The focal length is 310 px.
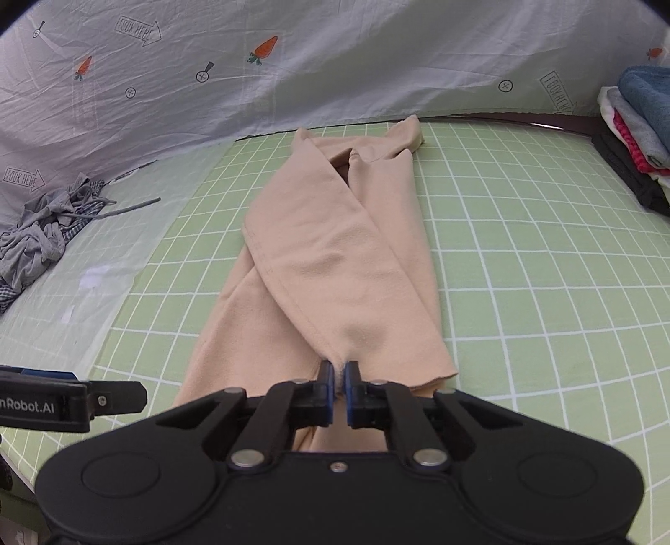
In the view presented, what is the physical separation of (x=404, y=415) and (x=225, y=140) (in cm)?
66.1

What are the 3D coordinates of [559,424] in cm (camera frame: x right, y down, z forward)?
(14.4, 8.9, 15.5)

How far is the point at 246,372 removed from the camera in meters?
0.183

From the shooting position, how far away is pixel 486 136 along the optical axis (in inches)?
17.43

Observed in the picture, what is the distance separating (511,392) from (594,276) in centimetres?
16.0

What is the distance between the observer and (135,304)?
284 mm

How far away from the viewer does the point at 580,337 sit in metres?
0.192

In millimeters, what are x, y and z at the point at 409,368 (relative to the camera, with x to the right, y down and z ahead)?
(36, 42, 162)

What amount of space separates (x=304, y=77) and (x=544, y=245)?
48.4cm

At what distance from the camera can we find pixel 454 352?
20.5 cm

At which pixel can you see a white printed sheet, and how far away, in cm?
(293,63), 45.2 cm

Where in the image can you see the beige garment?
[335,260]

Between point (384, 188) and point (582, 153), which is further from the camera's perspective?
point (582, 153)

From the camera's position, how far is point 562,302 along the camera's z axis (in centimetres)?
21.6

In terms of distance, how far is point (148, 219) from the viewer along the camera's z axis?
40.1 centimetres

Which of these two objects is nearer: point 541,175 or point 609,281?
point 609,281

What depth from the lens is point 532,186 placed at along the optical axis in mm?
331

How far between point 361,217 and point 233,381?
0.147 meters

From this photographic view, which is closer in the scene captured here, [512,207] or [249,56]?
[512,207]
